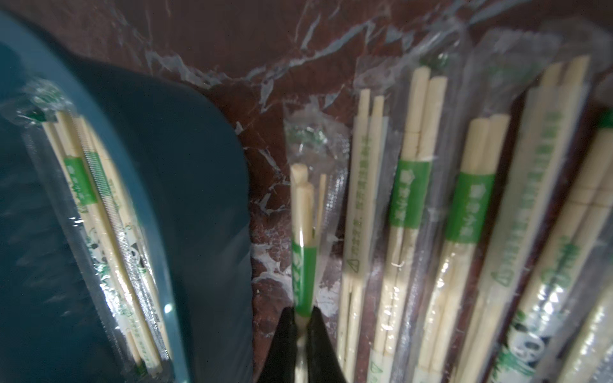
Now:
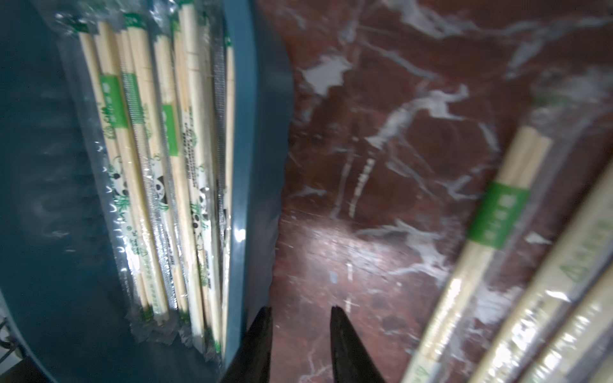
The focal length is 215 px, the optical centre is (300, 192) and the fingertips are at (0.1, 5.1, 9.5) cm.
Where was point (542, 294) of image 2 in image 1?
[349, 285]
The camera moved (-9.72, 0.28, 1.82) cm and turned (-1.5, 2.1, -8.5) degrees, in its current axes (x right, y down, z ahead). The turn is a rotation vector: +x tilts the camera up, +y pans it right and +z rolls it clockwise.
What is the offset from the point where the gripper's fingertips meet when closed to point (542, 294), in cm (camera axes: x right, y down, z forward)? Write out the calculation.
Match in image 1: (349, 285)
Lens distortion: small
Without the rotation = (349, 285) rotated by (1.5, -2.1, 8.5) degrees = (327, 283)
Parallax in x = 327 - 542 = -215 px
Pixels from centre = 327 - 300 = 27 px
Depth = (focal length * move right - pixels from centre * move ahead) / parallax = (215 * (-9.72) - 27 * 1.82) / (-215) = (-2089.8 - 49.14) / (-215) = -2138.94 / (-215) = 9.9 cm
Right of the camera ~ 11.2 cm
Down from the camera ~ 4.4 cm
Offset = (right, down, depth) - fingertips = (11.2, 4.4, 9.9) - (0.1, 5.1, 9.5) = (11.1, -0.7, 0.4) cm
Between the fingers? no
